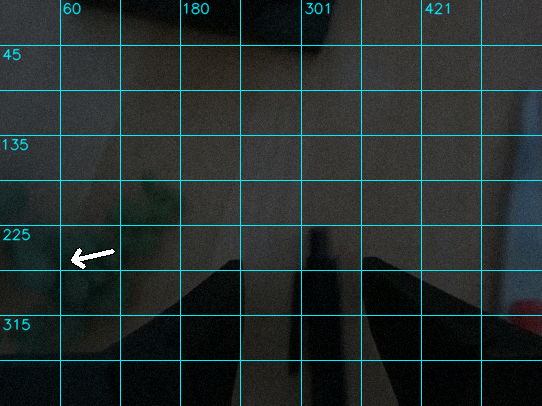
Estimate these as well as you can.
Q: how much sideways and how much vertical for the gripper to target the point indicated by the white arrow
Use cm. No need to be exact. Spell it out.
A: six centimetres left, one centimetre up
